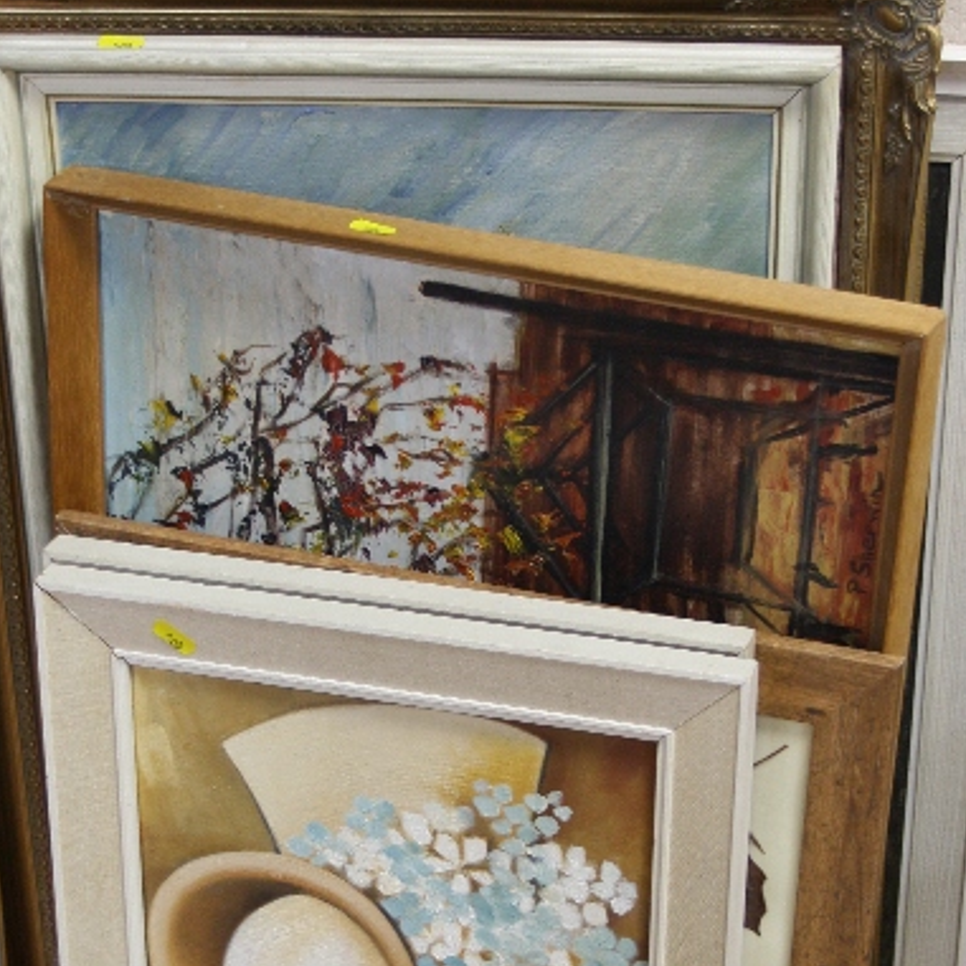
**Distance between the light wood frame located at [488, 259] and the wooden picture frame located at [526, 396] please**
Straight line: 0.08 m.

